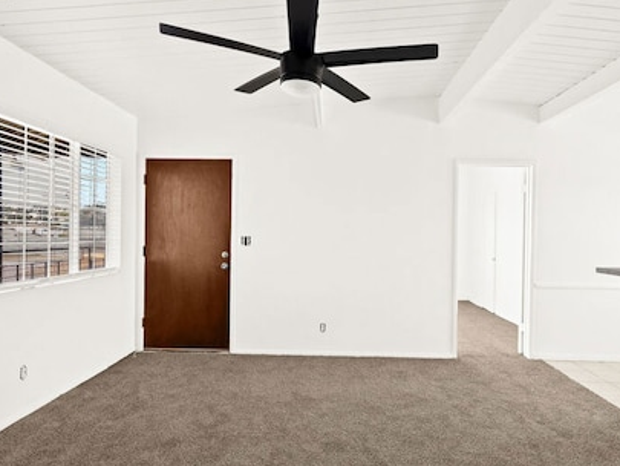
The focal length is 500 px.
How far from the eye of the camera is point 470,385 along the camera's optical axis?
160 inches

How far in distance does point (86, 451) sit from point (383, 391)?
6.97 ft

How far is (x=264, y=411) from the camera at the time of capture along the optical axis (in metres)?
3.47

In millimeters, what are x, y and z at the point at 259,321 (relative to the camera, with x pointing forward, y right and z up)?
(5182, -513, -910)

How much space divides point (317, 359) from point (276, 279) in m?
0.91

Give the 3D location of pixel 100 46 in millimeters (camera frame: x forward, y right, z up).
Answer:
(3448, -1382, 1228)

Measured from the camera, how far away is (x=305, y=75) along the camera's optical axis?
2320mm

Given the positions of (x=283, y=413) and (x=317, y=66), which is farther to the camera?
(x=283, y=413)

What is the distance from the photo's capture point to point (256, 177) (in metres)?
5.18

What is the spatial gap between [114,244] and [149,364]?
1.17 meters

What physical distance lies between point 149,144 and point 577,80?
161 inches

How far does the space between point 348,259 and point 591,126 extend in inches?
111

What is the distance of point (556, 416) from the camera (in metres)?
3.34

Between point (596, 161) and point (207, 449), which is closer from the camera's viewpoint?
point (207, 449)

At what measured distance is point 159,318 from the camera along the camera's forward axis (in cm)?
530

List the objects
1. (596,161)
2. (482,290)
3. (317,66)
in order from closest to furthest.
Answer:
1. (317,66)
2. (596,161)
3. (482,290)

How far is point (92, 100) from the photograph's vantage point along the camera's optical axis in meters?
4.39

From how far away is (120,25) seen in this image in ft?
10.3

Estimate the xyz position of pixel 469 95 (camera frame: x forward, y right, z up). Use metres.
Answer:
(4.03, 1.29, 1.10)

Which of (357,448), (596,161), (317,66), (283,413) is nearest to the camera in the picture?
(317,66)

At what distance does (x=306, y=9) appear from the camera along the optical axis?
80.4 inches

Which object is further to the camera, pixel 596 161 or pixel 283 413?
pixel 596 161

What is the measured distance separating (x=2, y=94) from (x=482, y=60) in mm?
3173
